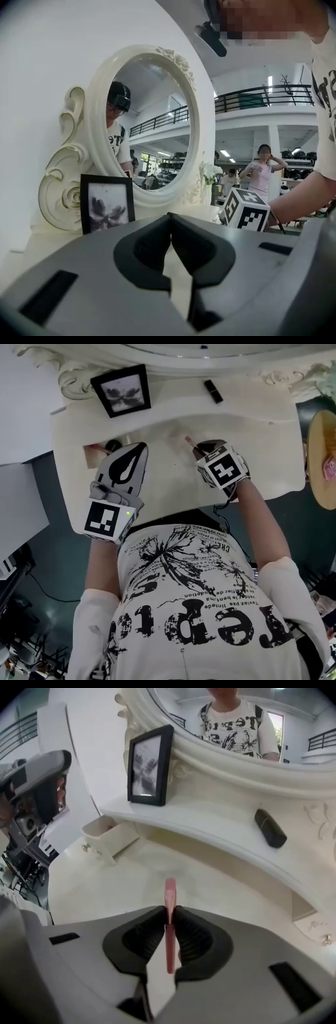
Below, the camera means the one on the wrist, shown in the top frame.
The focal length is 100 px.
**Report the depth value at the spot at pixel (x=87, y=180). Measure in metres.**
~0.159 m

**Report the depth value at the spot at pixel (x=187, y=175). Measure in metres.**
~0.479 m

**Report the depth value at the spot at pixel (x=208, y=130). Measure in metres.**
~0.662 m

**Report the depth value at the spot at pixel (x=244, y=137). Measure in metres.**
~2.713 m

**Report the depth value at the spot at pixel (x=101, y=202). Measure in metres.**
~0.173 m

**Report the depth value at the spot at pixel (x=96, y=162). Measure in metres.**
~0.190 m

